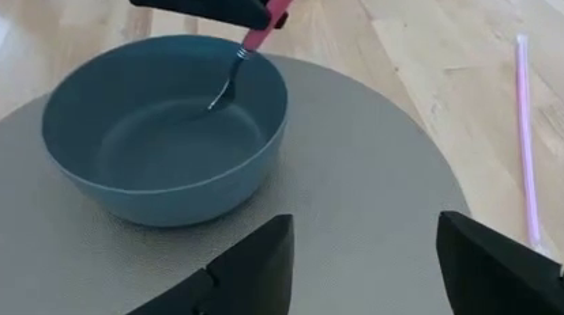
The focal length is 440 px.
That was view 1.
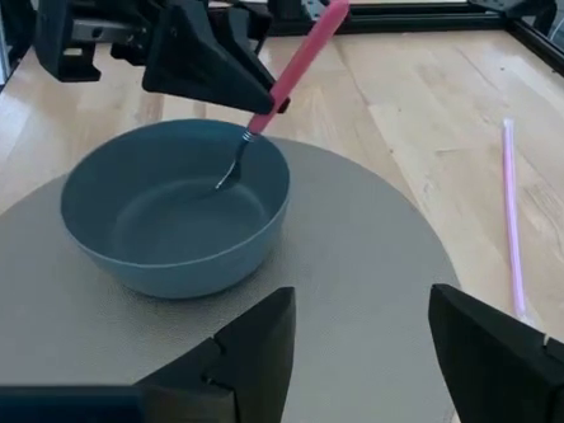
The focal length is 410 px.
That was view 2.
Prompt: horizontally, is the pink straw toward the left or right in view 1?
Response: right

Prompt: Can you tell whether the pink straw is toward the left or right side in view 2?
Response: right

